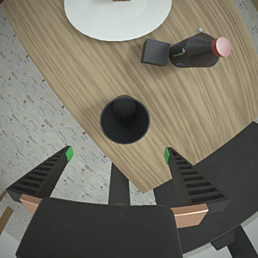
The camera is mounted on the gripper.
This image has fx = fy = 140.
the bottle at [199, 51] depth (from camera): 0.19 m
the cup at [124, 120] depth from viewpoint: 0.36 m
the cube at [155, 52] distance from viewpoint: 0.27 m
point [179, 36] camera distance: 0.29 m
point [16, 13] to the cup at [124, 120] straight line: 0.47 m
